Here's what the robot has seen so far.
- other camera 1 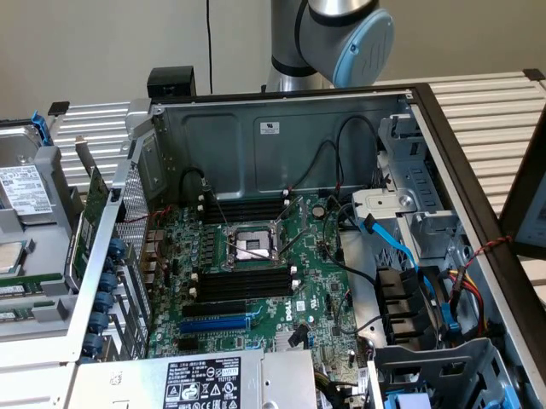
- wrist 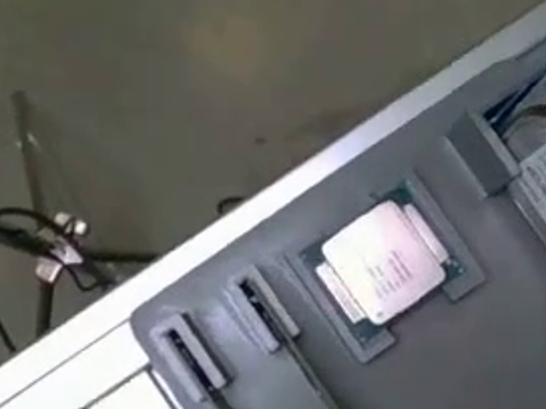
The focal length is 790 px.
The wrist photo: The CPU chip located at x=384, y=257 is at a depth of 329 millimeters.
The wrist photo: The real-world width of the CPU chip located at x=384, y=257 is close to 49 millimeters.
